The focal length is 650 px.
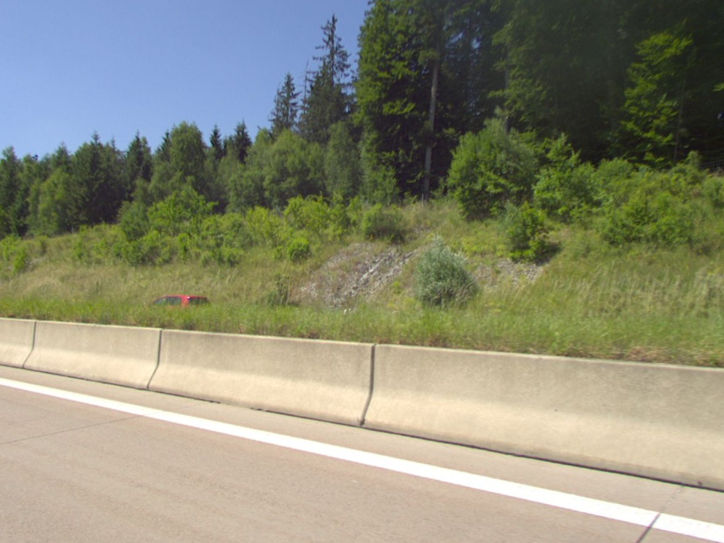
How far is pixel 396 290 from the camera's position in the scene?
119 ft

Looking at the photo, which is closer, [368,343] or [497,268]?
[368,343]

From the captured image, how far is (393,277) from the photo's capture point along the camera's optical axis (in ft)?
128

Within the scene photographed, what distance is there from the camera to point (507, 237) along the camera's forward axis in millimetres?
39307

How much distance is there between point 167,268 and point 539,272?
29.0m

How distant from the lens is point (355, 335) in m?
7.24

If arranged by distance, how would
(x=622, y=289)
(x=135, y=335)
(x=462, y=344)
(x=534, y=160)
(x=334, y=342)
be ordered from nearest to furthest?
1. (x=462, y=344)
2. (x=334, y=342)
3. (x=135, y=335)
4. (x=622, y=289)
5. (x=534, y=160)

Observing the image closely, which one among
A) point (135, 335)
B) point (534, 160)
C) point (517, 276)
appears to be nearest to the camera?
point (135, 335)

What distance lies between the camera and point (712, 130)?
48.9m

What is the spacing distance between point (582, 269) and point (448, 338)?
88.3 ft

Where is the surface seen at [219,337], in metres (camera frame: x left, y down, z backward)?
(1.81, 0.81, -8.03)

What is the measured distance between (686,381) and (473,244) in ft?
114

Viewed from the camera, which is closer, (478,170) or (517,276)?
(517,276)

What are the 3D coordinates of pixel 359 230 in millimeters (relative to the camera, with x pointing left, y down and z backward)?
(277, -2848, -47045)

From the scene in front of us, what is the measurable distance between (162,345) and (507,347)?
4.69 metres

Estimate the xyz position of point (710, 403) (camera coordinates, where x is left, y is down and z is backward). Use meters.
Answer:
(-2.52, 0.94, -5.11)

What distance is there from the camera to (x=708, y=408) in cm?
509

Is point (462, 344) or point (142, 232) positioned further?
point (142, 232)

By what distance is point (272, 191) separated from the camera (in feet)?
200

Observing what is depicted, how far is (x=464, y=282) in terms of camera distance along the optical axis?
32.8 meters

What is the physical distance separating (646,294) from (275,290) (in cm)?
2063

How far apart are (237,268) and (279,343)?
131 ft

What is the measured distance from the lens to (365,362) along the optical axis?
6.71 meters
